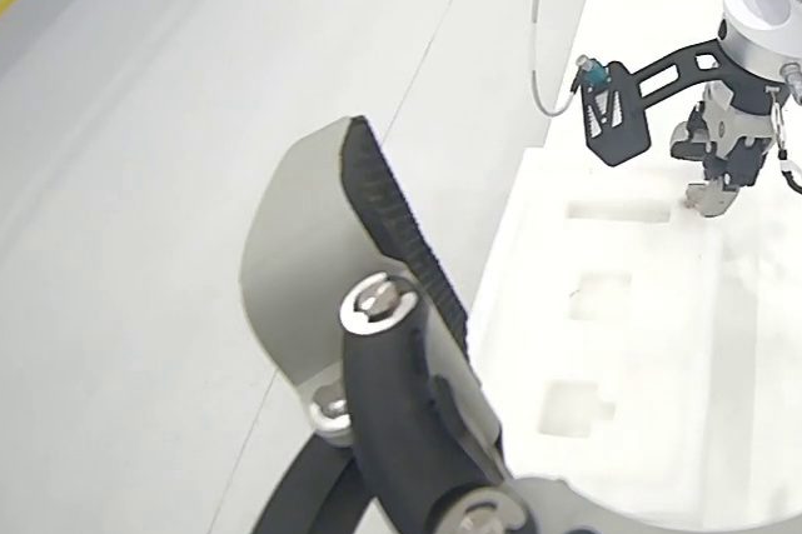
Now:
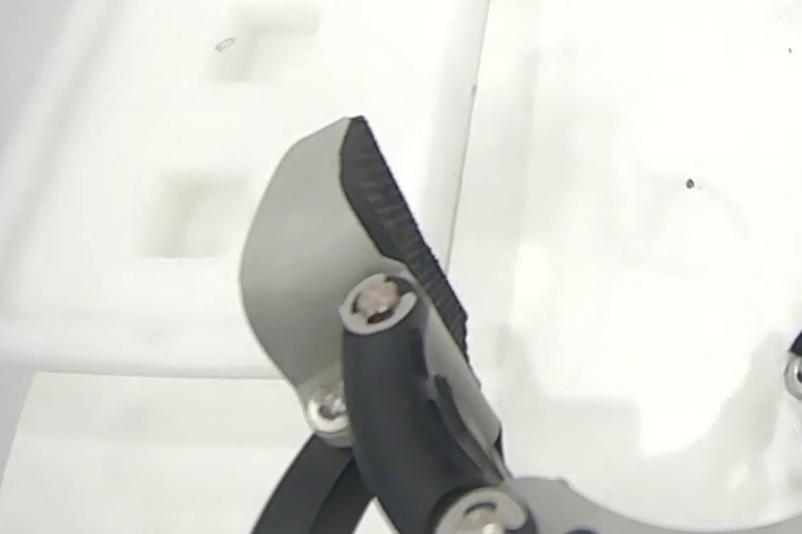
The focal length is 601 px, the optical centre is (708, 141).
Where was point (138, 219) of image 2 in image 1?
[537, 409]
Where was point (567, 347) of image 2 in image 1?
[786, 505]
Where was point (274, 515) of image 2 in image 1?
on the gripper
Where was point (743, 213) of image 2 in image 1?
out of view
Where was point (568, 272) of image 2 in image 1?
[783, 453]
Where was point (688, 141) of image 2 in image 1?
out of view
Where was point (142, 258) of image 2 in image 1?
[542, 434]
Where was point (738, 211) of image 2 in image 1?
out of view
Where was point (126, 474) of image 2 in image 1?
out of view
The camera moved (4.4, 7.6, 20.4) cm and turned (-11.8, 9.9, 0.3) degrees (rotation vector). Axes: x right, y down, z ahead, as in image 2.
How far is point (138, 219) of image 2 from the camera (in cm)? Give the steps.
Same point in image 1: (537, 409)
Lens distortion: too large to triangulate
Estimated depth ≈ 25.1 cm
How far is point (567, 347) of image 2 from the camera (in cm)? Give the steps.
Same point in image 1: (786, 505)
Lens distortion: small
Without the rotation = (786, 505) rotated by (11.8, -9.9, -0.3) degrees = (680, 351)
Disparity in x = 680 - 567 = 113 px
Pixels from centre = 680 - 708 = -28 px
Depth = (focal length * move right - pixels from centre * move ahead) / disparity = (601 * 4.4 - (-28) * 20.4) / 113 = (2644.4 - (-571.2)) / 113 = 3215.6 / 113 = 28.5 cm
